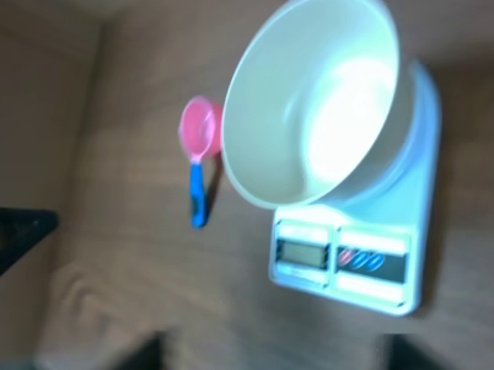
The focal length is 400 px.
<question>Is the blue handle at (196, 170) at a smaller or larger distance from the camera than the white scale at (349, 245)? Choose closer or farther.
A. closer
B. farther</question>
<answer>B.</answer>
<question>Looking at this shot, is the white scale at (349, 245) on the right side of the fingertips?
A. Yes
B. No</question>
<answer>A.</answer>
<question>Find the white scale at (349, 245) in the image. Is the blue handle at (196, 170) to the right or left of it?
A. right
B. left</question>
<answer>B.</answer>
<question>To land on the white scale at (349, 245), should the blue handle at (196, 170) move up or down on screen?
A. down
B. up</question>
<answer>A.</answer>
